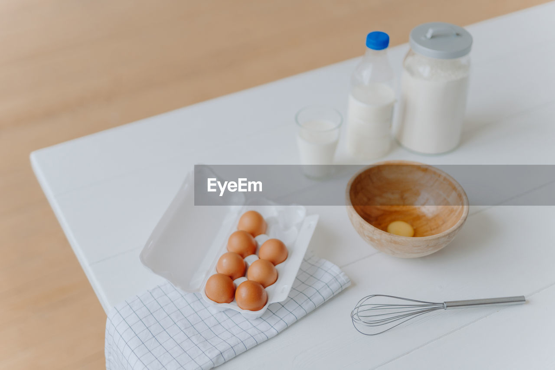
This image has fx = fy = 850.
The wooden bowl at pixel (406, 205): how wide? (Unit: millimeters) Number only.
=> 179
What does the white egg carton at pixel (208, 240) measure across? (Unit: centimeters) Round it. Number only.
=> 21
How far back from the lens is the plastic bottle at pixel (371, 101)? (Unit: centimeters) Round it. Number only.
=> 133
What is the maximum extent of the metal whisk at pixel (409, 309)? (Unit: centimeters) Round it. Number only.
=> 23
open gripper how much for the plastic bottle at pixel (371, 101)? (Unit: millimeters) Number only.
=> 71
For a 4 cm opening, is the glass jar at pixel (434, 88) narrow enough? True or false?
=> False.
